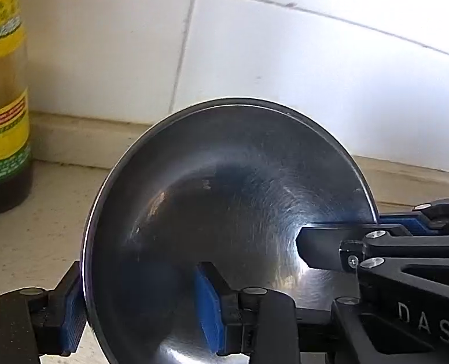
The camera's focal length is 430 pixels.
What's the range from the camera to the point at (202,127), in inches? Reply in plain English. The point at (202,127) sits 5.6 inches from the camera.
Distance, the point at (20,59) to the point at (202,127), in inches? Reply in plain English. In the real scene, the point at (20,59) and the point at (202,127) are separated by 6.0 inches, point to point.
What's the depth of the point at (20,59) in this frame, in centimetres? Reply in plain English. The camera is separated from the point at (20,59) by 23.0 centimetres.
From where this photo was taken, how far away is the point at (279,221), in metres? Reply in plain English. From the viewpoint of this photo, the point at (279,221) is 0.168 metres away.
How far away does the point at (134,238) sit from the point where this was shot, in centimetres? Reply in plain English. Looking through the camera, the point at (134,238) is about 14.0 centimetres away.
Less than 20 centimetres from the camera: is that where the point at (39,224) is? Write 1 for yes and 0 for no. 0
